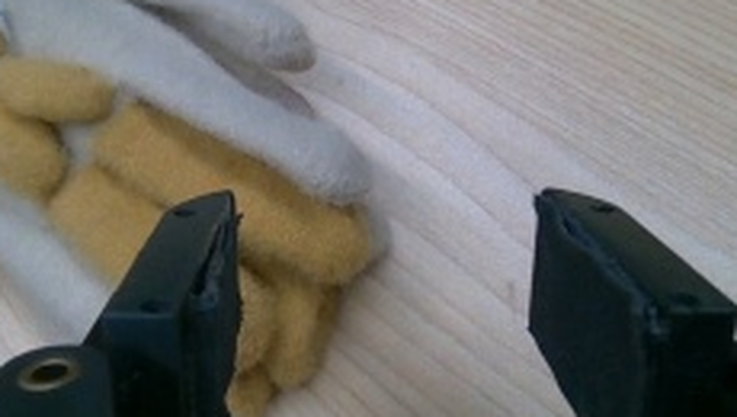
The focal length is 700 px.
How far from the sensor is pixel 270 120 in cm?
15.3

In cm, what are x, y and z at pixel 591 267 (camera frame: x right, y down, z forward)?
(2.6, 0.7, 8.5)

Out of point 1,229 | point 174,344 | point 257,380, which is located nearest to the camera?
point 174,344

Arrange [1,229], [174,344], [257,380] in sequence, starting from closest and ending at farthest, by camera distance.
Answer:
[174,344]
[257,380]
[1,229]

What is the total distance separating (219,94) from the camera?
6.22 inches

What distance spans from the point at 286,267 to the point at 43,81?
73 millimetres

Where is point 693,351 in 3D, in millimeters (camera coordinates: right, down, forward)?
(32, 14, 71)

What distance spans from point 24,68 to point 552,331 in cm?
13.4

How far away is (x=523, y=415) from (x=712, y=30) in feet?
0.37

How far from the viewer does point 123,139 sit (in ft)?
0.53

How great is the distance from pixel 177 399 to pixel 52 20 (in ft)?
0.43

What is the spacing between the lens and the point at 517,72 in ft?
0.62

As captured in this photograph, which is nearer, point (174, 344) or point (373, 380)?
point (174, 344)

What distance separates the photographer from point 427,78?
192 millimetres

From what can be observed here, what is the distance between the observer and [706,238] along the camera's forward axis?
6.34 inches

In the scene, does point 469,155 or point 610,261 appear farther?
point 469,155

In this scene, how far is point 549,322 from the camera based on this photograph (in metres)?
0.10

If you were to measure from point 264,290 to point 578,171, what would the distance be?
0.267 ft

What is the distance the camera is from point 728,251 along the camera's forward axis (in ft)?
0.52

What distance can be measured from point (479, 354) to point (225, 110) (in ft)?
0.26

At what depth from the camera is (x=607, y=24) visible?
7.55 inches

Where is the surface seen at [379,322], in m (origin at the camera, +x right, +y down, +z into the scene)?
(0.002, 0.026, 0.162)
